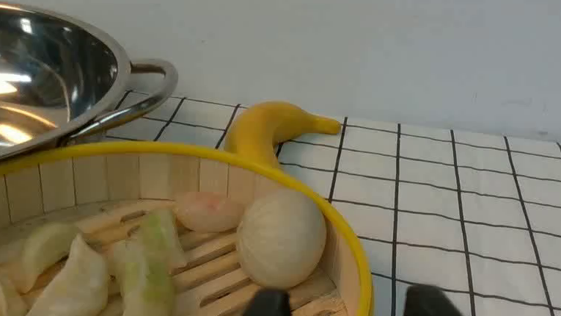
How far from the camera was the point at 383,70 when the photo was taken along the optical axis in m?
0.575

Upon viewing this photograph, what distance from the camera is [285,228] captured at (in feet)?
1.095

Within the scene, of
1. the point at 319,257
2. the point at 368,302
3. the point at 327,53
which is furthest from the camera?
the point at 327,53

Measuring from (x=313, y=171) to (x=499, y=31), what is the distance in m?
0.198

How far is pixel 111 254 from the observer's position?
34.5 centimetres

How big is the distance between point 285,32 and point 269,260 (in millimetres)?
286

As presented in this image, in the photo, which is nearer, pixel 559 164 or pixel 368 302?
pixel 368 302

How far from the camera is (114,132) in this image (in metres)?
0.536

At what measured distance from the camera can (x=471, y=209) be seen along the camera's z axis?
0.479 metres

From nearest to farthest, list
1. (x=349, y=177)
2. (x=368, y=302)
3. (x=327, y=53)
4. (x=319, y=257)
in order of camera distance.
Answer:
(x=368, y=302), (x=319, y=257), (x=349, y=177), (x=327, y=53)

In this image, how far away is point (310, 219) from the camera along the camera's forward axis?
34.1 cm

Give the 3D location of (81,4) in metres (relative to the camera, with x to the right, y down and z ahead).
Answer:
(-0.169, -0.130, 0.583)

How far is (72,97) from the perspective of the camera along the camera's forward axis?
0.518 metres

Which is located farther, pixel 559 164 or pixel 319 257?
pixel 559 164

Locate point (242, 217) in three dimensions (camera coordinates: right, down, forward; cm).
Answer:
(-2.0, 3.1, 35.6)

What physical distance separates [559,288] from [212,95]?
13.37 inches

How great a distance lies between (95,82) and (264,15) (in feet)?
0.506

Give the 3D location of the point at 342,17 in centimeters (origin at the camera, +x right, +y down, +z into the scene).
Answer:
(5.2, -11.8, 55.7)

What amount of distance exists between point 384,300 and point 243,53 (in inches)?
11.02

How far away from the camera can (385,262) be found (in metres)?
0.416

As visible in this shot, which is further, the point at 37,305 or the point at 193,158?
the point at 193,158

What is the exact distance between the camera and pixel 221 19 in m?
0.572

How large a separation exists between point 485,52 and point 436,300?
1.598 ft
